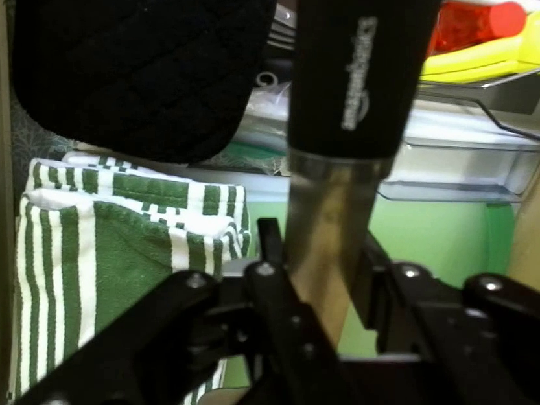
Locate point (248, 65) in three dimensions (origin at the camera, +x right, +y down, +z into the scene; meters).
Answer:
(-0.015, -0.094, 0.328)

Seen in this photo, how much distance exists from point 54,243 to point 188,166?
0.138 meters

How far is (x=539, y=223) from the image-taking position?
503 millimetres

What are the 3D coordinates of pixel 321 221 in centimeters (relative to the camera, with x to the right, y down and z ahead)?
(1.4, 0.5, 13.9)

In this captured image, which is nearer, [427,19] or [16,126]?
[427,19]

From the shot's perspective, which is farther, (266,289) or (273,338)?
(266,289)

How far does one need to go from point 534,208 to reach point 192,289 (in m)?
0.487

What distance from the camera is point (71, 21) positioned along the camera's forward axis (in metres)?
0.307

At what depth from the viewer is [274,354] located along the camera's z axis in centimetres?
9.0

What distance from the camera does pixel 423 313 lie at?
4.10 inches

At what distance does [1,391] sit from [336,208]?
43.5 cm

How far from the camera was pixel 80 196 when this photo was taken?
31.8 centimetres

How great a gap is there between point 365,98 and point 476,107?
1.287 ft

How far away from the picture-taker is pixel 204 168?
0.426 m

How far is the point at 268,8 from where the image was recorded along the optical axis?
31.5 cm

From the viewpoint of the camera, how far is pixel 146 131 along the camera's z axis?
342 millimetres

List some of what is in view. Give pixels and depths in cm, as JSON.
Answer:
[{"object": "thick black handle", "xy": [354, 61], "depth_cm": 11.4}]
